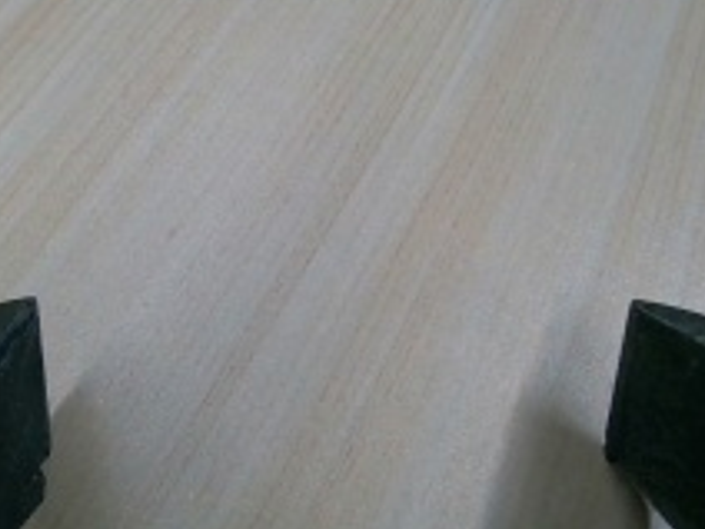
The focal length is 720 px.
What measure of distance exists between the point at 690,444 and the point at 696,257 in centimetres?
5.4

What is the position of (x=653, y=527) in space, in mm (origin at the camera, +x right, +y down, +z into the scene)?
(41, 37, 104)

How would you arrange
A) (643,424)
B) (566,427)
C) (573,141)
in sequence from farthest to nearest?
(573,141) → (566,427) → (643,424)

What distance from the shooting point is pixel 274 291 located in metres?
0.12

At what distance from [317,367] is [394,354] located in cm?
1.2

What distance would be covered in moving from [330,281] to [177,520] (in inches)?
1.74

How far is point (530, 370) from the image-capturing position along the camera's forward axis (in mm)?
114

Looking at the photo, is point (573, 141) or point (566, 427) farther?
point (573, 141)

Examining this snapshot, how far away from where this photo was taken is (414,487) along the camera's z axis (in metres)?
0.10

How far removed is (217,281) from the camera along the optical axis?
11.5 cm

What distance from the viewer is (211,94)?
0.13m

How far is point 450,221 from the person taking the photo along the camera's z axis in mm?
126

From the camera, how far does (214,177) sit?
0.12 m

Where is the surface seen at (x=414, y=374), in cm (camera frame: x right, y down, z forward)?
(0.9, 1.7, 11.1)

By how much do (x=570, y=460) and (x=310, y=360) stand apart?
0.132 feet

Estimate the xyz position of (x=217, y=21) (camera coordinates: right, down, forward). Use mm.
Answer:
(-27, -48, 144)

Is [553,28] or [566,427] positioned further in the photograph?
[553,28]

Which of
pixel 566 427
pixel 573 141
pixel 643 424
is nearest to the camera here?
pixel 643 424

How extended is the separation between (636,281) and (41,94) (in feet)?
0.36

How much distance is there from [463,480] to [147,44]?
0.10 metres

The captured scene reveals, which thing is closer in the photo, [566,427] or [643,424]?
[643,424]

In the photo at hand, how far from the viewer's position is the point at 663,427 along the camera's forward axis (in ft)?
0.28

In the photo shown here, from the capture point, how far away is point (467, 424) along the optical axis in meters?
0.11
